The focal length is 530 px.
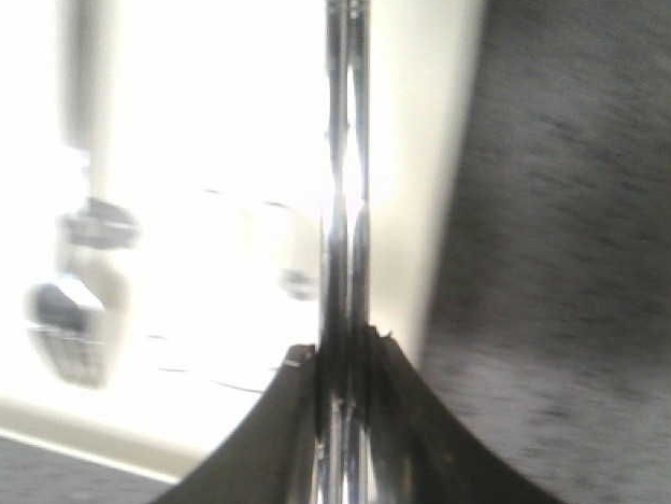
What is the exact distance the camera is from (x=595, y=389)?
0.179 meters

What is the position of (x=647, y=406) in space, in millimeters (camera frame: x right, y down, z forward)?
(103, 51, 178)

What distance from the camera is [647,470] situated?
18.3 centimetres

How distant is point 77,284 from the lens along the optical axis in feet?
0.638

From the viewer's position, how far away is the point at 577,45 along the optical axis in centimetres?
15.5

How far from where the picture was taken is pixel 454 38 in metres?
0.156

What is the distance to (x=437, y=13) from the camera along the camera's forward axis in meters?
0.156

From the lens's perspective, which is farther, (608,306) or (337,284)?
(608,306)

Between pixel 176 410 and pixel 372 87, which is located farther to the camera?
pixel 176 410

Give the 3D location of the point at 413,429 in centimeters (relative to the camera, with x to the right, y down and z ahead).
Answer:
(1.2, 2.6, 7.9)

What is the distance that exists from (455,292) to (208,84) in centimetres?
10.6

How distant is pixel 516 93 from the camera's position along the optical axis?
0.160 m

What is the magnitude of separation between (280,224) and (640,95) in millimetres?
117

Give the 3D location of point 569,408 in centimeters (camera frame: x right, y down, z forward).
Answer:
(7.9, 5.3, 18.2)

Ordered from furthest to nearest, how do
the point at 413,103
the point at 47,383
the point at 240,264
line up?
the point at 47,383 → the point at 240,264 → the point at 413,103

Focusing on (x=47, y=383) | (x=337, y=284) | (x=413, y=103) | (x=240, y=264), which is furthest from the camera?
(x=47, y=383)

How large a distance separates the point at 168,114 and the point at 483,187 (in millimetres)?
106

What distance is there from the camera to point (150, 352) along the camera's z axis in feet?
0.648

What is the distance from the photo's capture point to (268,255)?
0.183 m

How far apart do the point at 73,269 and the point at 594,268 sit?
0.586ft

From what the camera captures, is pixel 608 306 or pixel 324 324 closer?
pixel 324 324

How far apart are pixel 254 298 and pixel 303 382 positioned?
0.314 ft
